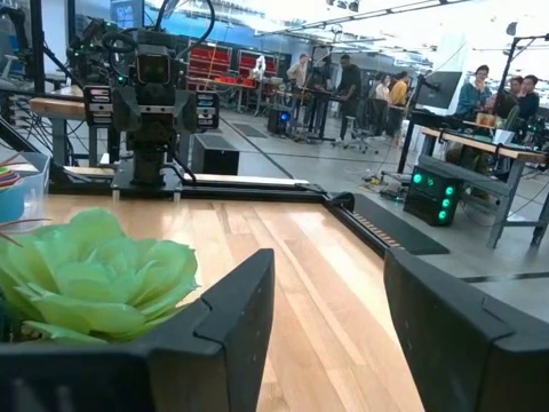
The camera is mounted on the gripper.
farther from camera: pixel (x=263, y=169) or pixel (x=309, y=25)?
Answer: Pixel (x=309, y=25) is further away.
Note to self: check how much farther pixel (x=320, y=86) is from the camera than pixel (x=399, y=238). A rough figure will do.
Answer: It's 9ft farther away.
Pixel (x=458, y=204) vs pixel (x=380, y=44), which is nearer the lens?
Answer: Pixel (x=458, y=204), it seems.
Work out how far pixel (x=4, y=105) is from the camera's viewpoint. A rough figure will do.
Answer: I'd say 6ft.
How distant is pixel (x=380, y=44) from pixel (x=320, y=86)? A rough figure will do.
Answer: roughly 3ft
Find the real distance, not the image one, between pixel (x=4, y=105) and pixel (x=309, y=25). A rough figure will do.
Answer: About 15ft apart.
